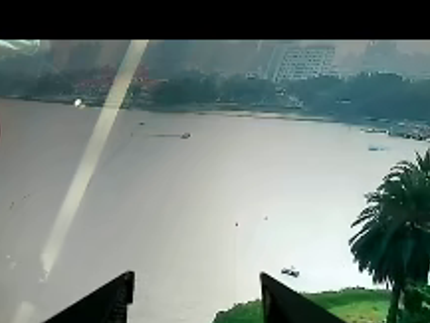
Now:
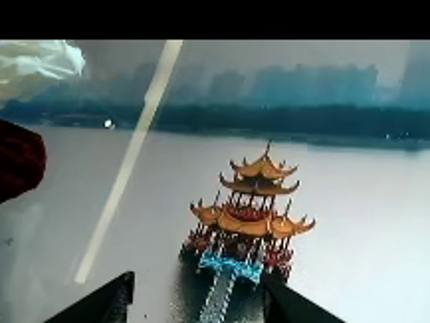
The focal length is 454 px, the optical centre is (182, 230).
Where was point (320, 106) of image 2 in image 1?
[287, 79]
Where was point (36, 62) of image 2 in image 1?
out of view
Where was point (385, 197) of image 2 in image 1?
[350, 174]
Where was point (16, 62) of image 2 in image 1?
out of view
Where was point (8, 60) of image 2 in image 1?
out of view
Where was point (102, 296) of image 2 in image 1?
on the gripper
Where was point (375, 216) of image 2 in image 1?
[340, 195]
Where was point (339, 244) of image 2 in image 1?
[303, 223]
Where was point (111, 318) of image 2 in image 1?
on the gripper
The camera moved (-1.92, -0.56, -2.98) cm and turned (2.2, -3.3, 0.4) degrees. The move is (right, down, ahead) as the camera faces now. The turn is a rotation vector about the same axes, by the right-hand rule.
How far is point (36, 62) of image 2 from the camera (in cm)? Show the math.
Match in image 1: out of view, so can't triangulate
Depth by eye: about 91.9 cm
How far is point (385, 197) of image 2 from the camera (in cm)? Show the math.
Match in image 1: (350, 174)
Lens distortion: small
With the camera's turn undone = (350, 174) rotated by (-2.2, 3.3, -0.4) degrees = (379, 189)
Parallax in y = 189 - 197 = -8 px, too small to triangulate
Depth by eye: about 55.8 cm
